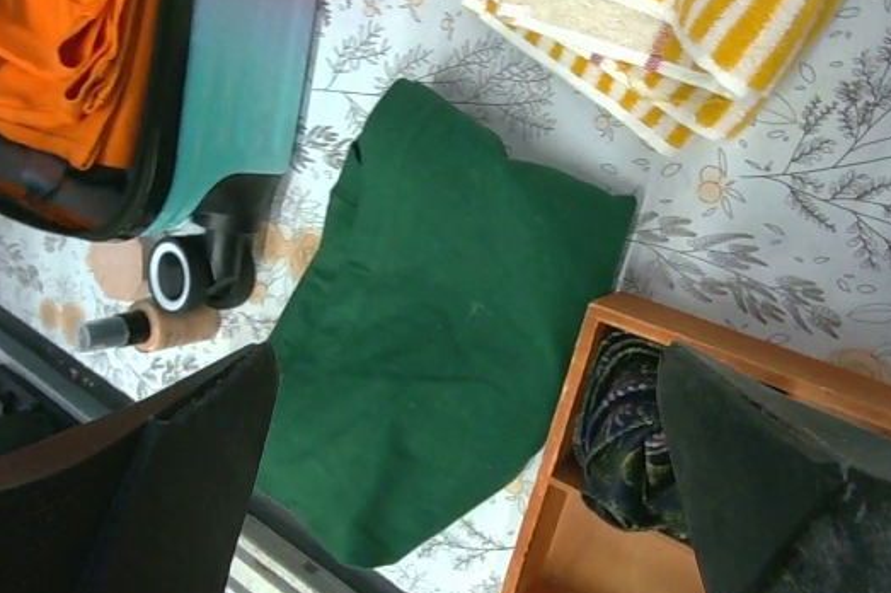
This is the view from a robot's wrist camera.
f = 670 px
Q1. Relative to the black caster wheel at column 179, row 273, does the gripper go toward or away from it when sliding slightly right in the camera's view?
A1. Away from.

Q2. If the arm reached for the image centre instead of the black caster wheel, which way would it be off from the black caster wheel, right or left?
A2. Right.

